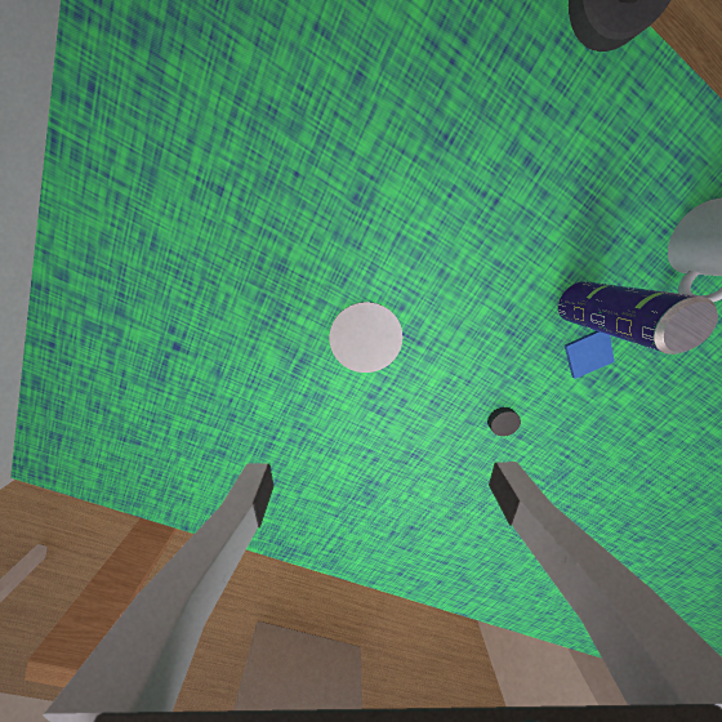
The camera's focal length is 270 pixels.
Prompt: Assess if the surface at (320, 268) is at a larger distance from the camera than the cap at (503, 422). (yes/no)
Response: no

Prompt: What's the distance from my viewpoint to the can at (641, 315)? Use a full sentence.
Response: In camera coordinates, the can at (641, 315) has a depth of 25.8cm.

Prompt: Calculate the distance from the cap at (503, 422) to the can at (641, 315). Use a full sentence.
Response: Between the cap at (503, 422) and the can at (641, 315), the distance is 21.6cm.

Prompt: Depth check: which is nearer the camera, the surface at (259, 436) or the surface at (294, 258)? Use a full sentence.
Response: Out of the surface at (259, 436) and the surface at (294, 258), closest to the camera is the surface at (294, 258).

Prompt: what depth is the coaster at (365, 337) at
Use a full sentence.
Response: In this image, the depth of the coaster at (365, 337) is roughly 37.2cm.

